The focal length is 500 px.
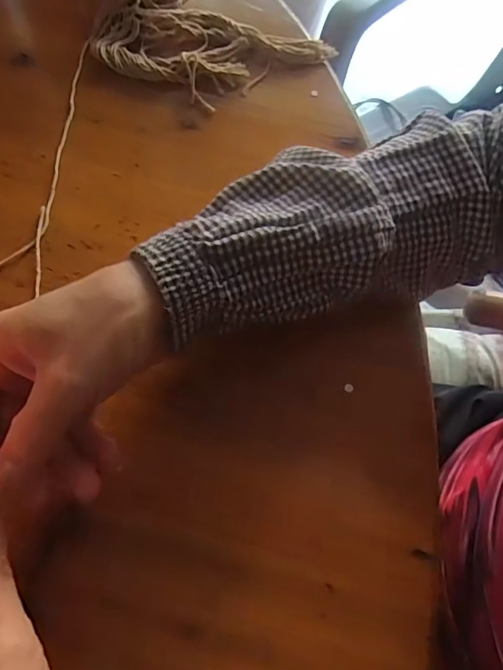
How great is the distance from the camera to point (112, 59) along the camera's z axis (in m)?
0.357

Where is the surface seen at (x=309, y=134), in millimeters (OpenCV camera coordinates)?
(43, -150, 366)

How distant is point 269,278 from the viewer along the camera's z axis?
24.4 centimetres

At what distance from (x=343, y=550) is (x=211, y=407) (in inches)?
3.92

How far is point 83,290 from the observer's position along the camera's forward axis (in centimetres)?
21.2

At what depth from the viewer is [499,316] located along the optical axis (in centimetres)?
43.1

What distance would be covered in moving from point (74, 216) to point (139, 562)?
0.211 m

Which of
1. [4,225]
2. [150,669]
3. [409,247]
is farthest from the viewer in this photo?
[4,225]

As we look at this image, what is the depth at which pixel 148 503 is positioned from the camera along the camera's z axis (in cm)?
26.1

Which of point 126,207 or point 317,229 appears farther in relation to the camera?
point 126,207

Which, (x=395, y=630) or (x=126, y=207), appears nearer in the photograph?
(x=395, y=630)

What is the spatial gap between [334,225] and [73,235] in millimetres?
171

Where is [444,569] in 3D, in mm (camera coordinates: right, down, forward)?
(131, 161, 370)

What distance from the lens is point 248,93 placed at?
0.371 metres

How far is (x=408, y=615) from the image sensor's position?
0.862ft

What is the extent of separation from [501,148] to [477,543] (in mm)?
247

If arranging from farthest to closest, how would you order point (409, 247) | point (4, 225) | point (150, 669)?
point (4, 225) > point (409, 247) > point (150, 669)

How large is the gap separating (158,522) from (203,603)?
0.043 metres

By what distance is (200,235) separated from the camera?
22.6cm

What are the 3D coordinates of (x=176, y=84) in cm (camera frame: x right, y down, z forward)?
(-5.6, -18.8, 35.8)

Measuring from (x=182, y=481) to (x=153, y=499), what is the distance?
1.8cm

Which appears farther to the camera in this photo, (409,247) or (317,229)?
(409,247)

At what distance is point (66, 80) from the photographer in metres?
0.350
